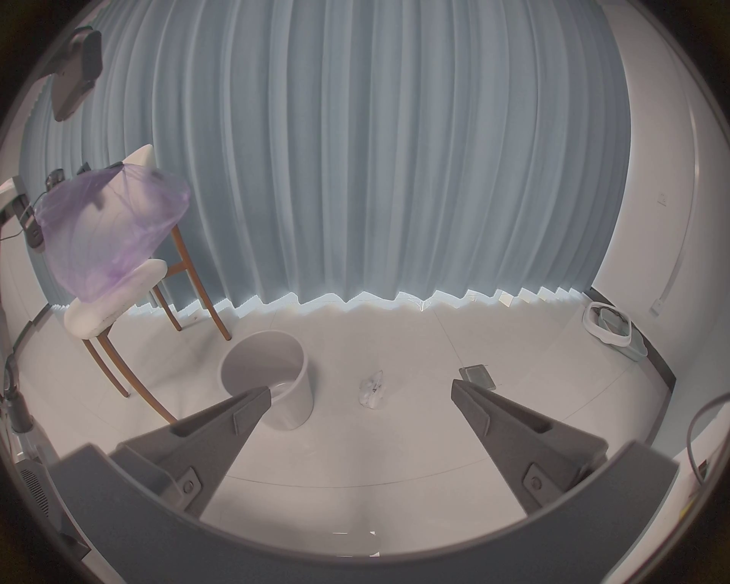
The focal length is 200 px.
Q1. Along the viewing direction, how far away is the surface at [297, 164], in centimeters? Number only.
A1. 61.5

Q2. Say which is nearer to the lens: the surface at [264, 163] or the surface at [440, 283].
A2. surface at [264, 163]

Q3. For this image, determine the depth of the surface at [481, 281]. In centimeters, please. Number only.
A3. 97.4

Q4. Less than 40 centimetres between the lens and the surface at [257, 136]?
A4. nope

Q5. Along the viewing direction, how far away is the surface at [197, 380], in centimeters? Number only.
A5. 57.8

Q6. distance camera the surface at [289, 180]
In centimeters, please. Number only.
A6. 61.5

